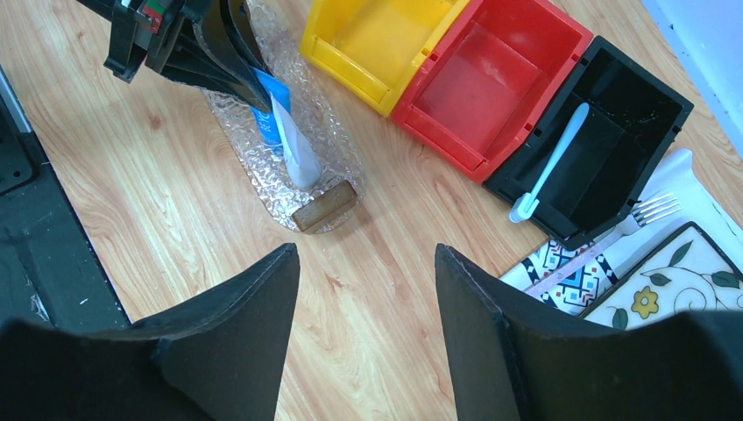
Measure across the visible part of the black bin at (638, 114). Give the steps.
Real size ≈ 18.7 cm
Edges: (537, 224), (650, 73)
Apparent size = √((650 - 537)² + (224 - 73)²) = 189 px
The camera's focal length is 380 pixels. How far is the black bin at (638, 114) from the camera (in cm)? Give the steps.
Distance = focal length × real size / apparent size = 380 × 18.7 / 189 = 37.6 cm
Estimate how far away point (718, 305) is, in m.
0.414
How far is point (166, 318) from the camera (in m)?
0.076
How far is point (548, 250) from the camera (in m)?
0.416
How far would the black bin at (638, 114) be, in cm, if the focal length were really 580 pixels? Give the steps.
Distance = focal length × real size / apparent size = 580 × 18.7 / 189 = 57.4 cm
